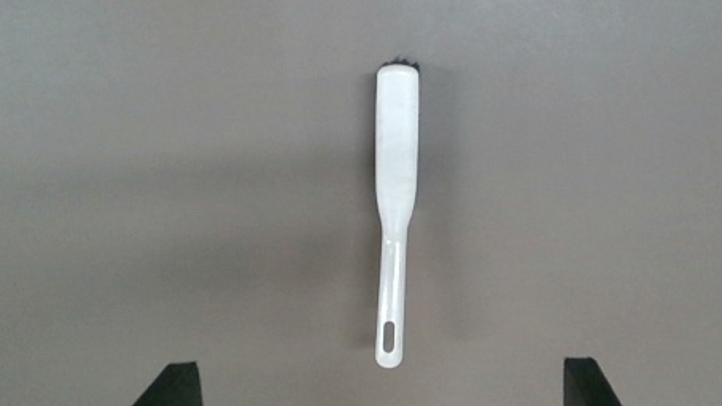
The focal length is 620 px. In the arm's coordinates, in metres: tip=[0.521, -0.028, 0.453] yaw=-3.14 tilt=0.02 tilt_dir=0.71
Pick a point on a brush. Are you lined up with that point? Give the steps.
Brush: pixel (398, 177)
Going straight down, the gripper lands at: (413, 152)
Gap right in the image ≈ -0.015 m
Gap up in the image ≈ -0.024 m
Image right, in the arm's axes = (cos(yaw), sin(yaw)) = (cos(-3.14), sin(-3.14)) = (-1.000, -0.002)
Image up, in the arm's axes = (-sin(yaw), cos(yaw)) = (0.002, -1.000)
Move = gap right × image right + gap up × image up = -0.015 × (-1.000, -0.002) + (-0.024) × (0.002, -1.000) = (0.015, 0.024) m
Target = tip + move = (0.521, -0.028) + (0.015, 0.024) = (0.536, -0.004) m
Distance to move = √(0.015² + 0.024²) = 0.028 m
Lined up (within 0.02 m)? 0.028 ≥ 0.02, so no
